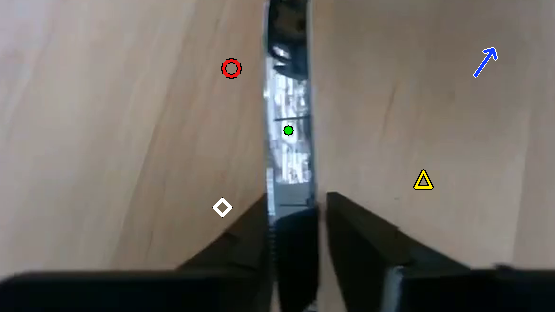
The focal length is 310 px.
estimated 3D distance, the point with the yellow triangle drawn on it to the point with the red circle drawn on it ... 8 centimetres
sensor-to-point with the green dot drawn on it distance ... 9 centimetres
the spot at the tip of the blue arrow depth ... 13 centimetres
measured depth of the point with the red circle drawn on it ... 11 centimetres
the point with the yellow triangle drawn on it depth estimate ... 12 centimetres
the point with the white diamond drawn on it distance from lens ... 11 centimetres
